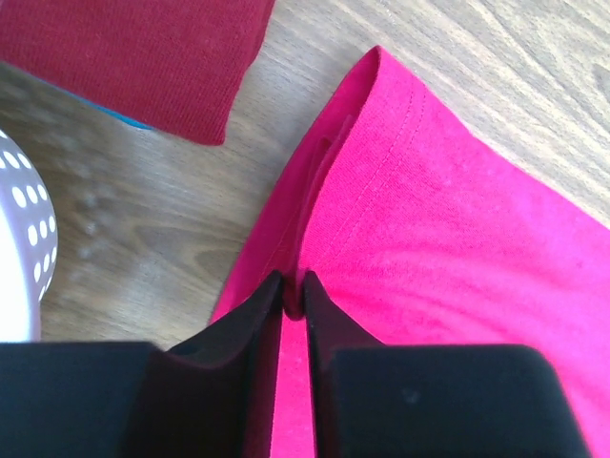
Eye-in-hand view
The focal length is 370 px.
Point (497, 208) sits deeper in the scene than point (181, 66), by four inches.
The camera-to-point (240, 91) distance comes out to six inches.
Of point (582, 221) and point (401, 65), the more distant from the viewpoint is point (582, 221).
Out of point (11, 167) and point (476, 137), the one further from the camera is point (476, 137).
